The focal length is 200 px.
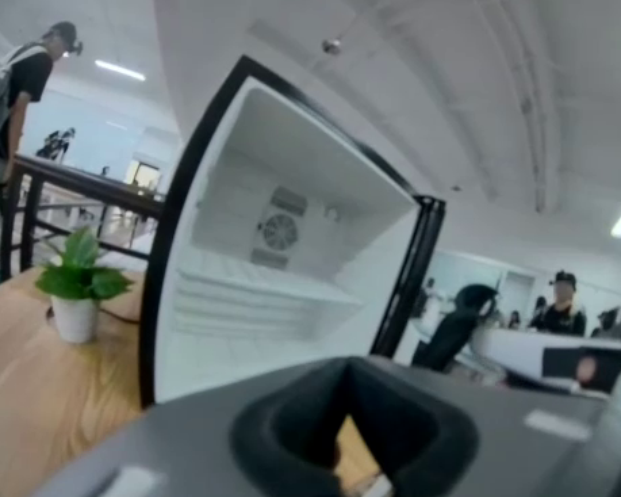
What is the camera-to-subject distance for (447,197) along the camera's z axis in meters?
4.11

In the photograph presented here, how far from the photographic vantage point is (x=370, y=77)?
2.23m

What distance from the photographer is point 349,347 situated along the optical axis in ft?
1.38

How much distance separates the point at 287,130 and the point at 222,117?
0.337 ft

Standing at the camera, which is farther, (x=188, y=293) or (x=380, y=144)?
(x=380, y=144)

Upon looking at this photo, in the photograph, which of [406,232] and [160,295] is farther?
[406,232]

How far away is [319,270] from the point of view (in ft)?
1.73

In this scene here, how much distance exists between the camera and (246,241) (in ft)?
1.42

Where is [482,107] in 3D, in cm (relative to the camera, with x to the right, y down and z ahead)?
(216.8, -192.1, 179.7)

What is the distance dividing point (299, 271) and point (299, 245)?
64 millimetres

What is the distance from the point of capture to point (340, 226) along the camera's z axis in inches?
21.18

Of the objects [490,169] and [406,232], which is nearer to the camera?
[406,232]

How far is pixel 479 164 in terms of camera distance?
2.76 meters

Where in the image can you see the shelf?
(256,285)

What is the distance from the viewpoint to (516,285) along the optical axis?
2.78 meters

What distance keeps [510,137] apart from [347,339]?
3635 millimetres

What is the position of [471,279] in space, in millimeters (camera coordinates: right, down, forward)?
(3440, 668, 3528)

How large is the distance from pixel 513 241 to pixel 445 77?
335.1 cm
